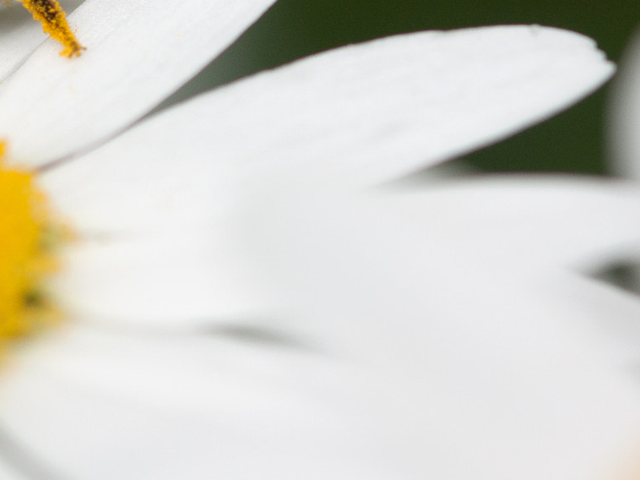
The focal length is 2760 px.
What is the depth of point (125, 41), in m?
0.061
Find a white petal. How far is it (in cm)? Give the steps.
Location: (334, 120)
Endpoints: (49, 188), (599, 52)
Span in the image = sqrt((599 - 49)**2 + (188 - 52)**2) = 567 px
True span ~ 1.1 cm
Distance = focal length * true span / span in the image = 2760 * 1.1 / 567 = 5.4 cm
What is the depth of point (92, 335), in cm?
5.4
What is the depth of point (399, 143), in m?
0.053
